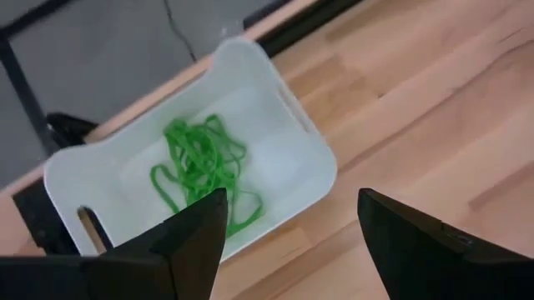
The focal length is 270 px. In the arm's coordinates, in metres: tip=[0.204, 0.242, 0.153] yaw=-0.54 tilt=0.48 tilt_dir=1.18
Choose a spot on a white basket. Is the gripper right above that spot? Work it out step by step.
White basket: pixel (97, 179)
Where the gripper would land: (293, 192)
Gap right in the image ≈ -0.185 m
Gap up in the image ≈ 0.014 m
Image right, in the arm's axes = (cos(yaw), sin(yaw)) = (cos(-0.54), sin(-0.54)) = (0.858, -0.514)
Image up, in the arm's axes = (-sin(yaw), cos(yaw)) = (0.514, 0.858)
Move = gap right × image right + gap up × image up = -0.185 × (0.858, -0.514) + 0.014 × (0.514, 0.858) = (-0.152, 0.107) m
Goal = tip + move = (0.204, 0.242) + (-0.152, 0.107) = (0.052, 0.349) m
Length of the move = √((-0.152)² + 0.107²) = 0.186 m
Lined up (within 0.02 m)? 0.186 ≥ 0.02, so no
